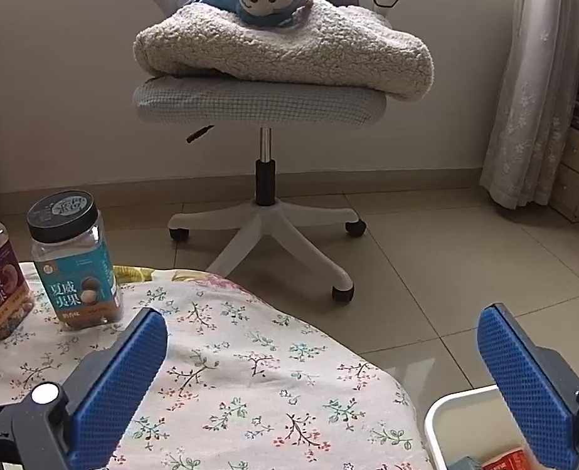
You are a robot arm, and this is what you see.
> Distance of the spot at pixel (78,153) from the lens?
about 1200 mm
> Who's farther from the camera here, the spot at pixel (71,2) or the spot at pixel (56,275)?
the spot at pixel (71,2)
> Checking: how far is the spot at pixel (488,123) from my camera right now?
about 1418 mm
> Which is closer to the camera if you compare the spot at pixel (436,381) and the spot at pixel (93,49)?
the spot at pixel (436,381)
